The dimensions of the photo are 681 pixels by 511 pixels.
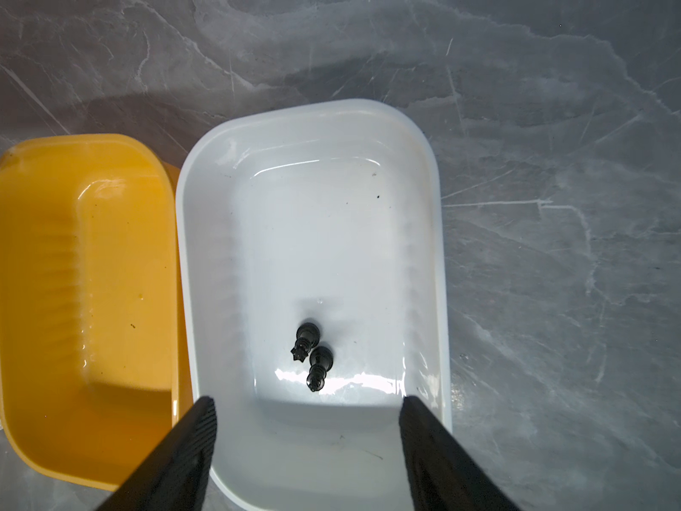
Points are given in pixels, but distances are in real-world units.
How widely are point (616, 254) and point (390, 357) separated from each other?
170 millimetres

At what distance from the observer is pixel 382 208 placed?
0.754 ft

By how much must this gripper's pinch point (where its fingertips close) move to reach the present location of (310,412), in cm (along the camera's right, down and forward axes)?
(-1.4, 7.8, 15.4)

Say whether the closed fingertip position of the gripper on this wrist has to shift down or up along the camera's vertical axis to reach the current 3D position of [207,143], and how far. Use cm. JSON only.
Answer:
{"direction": "up", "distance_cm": 11.4}

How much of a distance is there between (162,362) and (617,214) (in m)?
0.38

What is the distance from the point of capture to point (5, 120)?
0.826 ft

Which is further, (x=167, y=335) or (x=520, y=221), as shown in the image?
(x=167, y=335)

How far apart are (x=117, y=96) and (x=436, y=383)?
1.126 feet

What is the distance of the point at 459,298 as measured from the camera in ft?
0.77

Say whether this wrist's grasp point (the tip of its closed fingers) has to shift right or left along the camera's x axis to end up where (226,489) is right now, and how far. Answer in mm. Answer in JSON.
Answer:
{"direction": "left", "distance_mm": 66}

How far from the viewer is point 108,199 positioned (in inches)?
9.70

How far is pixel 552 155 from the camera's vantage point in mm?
221

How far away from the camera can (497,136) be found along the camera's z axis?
0.22 meters

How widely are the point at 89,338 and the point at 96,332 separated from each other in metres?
0.01

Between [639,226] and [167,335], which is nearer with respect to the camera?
[639,226]

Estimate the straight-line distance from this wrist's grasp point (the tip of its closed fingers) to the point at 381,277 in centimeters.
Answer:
15.0

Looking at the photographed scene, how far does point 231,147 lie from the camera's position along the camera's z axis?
187 millimetres

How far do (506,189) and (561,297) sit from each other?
8.3 cm

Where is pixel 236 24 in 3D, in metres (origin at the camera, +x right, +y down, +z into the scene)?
(-0.089, -0.183, 0.228)

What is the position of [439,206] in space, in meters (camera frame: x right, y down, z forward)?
(0.053, -0.026, 0.165)

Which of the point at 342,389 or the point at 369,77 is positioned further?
the point at 342,389

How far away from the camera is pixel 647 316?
0.23 metres

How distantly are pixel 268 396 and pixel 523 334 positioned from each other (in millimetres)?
209

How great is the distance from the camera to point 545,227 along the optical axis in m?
0.23

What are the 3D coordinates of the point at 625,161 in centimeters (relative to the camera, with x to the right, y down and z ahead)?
(19.1, -6.0, 21.9)
